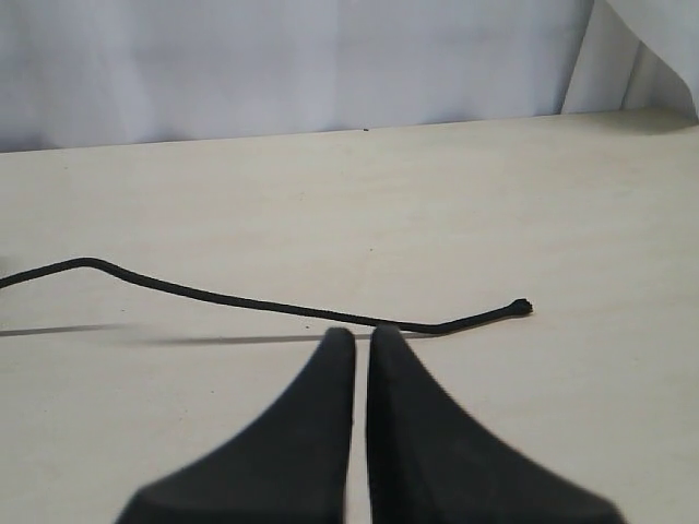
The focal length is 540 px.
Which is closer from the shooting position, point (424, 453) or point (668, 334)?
point (424, 453)

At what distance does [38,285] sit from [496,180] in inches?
17.98

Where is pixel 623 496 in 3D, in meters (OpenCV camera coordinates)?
(0.148, 0.137, 0.292)

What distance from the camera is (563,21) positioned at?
0.688 m

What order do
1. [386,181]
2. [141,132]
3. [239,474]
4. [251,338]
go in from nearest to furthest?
[239,474] < [251,338] < [386,181] < [141,132]

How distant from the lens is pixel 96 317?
414 millimetres

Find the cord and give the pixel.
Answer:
[220,296]

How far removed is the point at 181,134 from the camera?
0.693m

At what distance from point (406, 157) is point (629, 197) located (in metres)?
0.244

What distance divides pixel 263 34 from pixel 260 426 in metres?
0.632

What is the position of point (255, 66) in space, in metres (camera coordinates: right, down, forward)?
(-0.114, -0.213, 0.659)

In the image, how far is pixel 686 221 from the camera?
0.525 meters

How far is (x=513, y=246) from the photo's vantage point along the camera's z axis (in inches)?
19.28

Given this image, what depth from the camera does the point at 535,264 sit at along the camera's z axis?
0.466m

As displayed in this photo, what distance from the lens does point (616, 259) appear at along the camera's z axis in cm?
47.3

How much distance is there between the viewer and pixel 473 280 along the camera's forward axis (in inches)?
17.68

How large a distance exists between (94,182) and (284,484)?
2.006ft

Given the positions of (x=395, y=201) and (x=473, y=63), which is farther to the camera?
(x=473, y=63)
